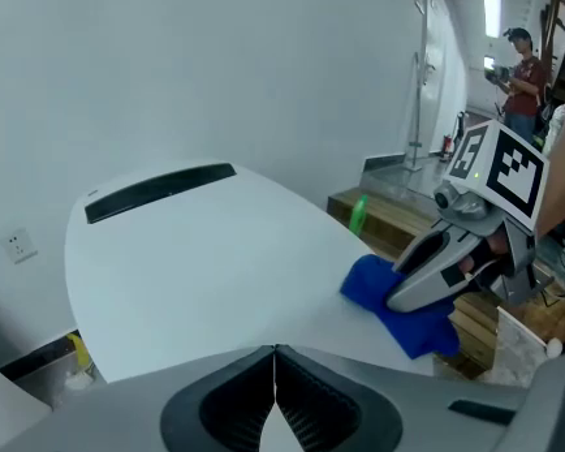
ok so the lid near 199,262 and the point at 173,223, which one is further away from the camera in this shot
the point at 173,223
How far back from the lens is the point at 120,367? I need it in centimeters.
11.1 centimeters
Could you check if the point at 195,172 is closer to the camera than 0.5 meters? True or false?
true
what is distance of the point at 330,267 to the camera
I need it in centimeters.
24.7 centimeters
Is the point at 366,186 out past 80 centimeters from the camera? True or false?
true
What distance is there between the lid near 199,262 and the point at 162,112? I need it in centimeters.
46.1 centimeters
